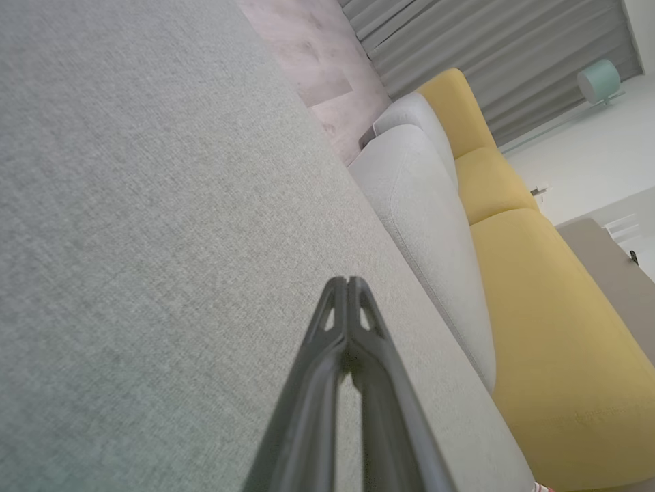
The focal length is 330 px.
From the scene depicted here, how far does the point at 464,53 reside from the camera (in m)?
3.087

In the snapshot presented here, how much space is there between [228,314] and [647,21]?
4.132 metres

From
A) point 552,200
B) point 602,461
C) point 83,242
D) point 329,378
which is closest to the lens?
point 329,378

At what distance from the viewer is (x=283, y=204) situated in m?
0.232

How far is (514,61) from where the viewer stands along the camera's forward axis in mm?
3017

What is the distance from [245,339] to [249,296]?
2.3cm

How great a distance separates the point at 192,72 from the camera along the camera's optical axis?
0.219 meters

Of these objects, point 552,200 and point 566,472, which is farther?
point 552,200

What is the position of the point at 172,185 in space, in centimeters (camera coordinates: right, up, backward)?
(-7.4, 2.9, -16.4)

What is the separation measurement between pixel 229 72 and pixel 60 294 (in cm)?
21.0

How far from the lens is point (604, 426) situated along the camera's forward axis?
646 mm

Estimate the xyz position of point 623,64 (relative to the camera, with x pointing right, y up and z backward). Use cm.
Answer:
(266.1, 164.3, -281.9)

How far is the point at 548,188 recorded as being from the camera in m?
2.122

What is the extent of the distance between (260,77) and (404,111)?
1.594 meters

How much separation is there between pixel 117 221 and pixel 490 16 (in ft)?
12.342

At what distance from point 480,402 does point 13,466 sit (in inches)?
17.84

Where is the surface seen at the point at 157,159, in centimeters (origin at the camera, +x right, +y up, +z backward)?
(-8.1, 4.1, -16.5)

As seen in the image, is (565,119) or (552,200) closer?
(552,200)

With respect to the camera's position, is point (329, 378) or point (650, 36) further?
point (650, 36)

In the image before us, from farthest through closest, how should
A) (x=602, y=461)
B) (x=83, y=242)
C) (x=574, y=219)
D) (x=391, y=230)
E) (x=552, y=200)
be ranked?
(x=552, y=200), (x=574, y=219), (x=602, y=461), (x=391, y=230), (x=83, y=242)

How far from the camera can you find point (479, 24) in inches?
116.38

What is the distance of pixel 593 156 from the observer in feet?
6.963

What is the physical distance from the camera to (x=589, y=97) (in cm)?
262.7
